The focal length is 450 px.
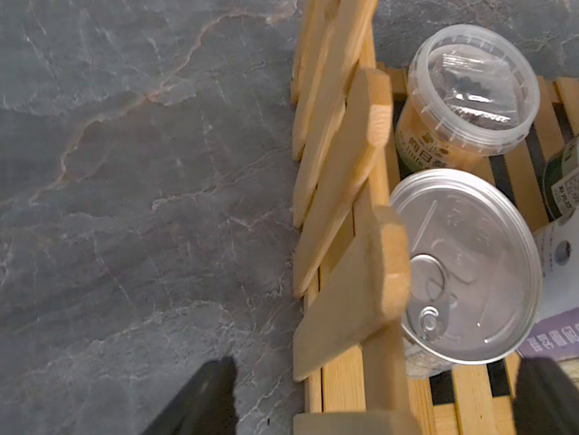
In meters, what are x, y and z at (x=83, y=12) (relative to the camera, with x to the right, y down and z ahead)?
(-0.131, -0.126, 0.302)

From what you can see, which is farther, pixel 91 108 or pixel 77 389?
pixel 91 108

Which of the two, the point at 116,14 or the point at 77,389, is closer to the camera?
the point at 77,389

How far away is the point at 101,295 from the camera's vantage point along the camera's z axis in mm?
250

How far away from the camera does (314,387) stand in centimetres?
22.8

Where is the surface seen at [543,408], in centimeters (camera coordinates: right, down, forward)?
(4.6, 3.1, 8.0)

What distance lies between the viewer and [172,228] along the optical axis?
10.35 inches

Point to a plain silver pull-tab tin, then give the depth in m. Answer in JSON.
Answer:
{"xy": [470, 264], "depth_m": 0.181}

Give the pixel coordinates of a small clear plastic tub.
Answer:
[475,82]

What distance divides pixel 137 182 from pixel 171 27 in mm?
106

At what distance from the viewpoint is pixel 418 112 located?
212mm

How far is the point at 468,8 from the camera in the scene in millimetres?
343

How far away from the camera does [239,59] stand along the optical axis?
302 millimetres

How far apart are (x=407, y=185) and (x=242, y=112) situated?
0.451 ft

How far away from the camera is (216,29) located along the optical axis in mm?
308

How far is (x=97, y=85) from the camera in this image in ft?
0.939

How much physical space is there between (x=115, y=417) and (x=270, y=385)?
68 millimetres

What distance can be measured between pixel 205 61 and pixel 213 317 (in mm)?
151

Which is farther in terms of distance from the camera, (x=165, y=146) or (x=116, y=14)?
(x=116, y=14)
